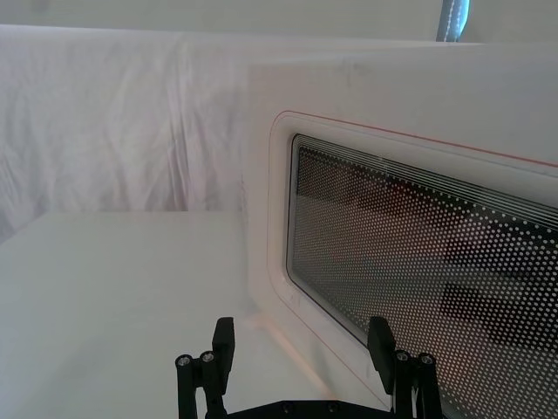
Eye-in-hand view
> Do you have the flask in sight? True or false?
false
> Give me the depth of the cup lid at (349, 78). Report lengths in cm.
not in the image
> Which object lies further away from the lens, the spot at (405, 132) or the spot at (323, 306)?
spot at (323, 306)
